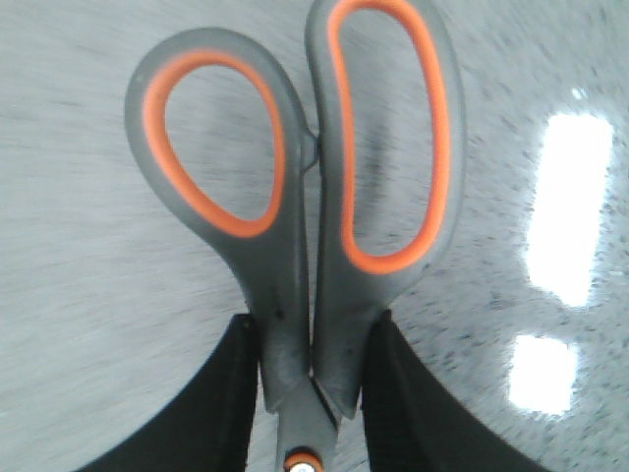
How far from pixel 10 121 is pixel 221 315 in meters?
0.157

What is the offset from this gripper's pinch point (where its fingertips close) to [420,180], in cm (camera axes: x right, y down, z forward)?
(4.7, -4.9, 9.9)

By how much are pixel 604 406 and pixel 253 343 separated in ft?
0.582

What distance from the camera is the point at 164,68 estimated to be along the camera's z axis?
10.6 cm

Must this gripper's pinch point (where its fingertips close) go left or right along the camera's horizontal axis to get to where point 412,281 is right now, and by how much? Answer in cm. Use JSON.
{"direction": "right", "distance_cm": 2.3}

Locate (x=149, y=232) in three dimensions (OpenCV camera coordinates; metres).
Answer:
(-0.085, 0.008, 0.250)

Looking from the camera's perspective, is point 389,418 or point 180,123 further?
point 180,123

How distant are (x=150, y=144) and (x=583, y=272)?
0.586ft

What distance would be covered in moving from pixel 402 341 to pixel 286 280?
29 mm

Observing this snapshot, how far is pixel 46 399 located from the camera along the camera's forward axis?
27.5cm

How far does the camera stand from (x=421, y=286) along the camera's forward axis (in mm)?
218

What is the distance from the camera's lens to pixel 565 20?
0.647ft

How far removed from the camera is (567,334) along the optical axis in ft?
0.671

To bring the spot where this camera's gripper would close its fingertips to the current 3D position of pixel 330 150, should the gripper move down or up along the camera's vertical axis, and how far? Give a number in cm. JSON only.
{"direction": "up", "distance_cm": 4.8}

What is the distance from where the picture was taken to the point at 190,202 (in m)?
0.109

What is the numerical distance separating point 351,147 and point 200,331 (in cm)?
17.0

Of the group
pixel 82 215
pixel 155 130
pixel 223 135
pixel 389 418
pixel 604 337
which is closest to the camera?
pixel 389 418

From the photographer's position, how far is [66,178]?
0.260 meters

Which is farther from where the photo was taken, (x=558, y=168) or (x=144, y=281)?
(x=144, y=281)

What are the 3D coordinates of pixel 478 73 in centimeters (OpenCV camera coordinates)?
(6.9, -6.1, 20.7)

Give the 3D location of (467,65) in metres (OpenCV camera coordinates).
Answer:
(0.065, -0.064, 0.207)

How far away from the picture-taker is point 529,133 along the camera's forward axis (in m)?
0.203

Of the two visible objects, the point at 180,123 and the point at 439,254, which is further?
the point at 180,123

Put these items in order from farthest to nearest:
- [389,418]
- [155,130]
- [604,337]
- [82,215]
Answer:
[82,215] → [604,337] → [155,130] → [389,418]

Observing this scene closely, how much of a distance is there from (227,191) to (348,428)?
12.8cm

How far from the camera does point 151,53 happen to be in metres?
0.108

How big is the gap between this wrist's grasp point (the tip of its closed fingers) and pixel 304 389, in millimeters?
8
